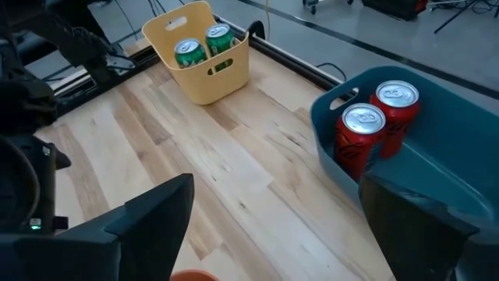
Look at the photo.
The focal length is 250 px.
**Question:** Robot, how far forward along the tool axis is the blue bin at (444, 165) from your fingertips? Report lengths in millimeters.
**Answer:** 271 millimeters.

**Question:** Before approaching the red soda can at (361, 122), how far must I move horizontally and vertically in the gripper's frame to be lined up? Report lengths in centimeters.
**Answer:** Right: 13.3 centimeters; down: 3.9 centimeters.

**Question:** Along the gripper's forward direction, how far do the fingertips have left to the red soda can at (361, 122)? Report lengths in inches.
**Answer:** 9.2 inches.

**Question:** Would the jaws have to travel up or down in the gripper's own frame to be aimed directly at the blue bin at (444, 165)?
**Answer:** Down.

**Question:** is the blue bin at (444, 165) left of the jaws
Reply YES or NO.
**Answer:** NO.

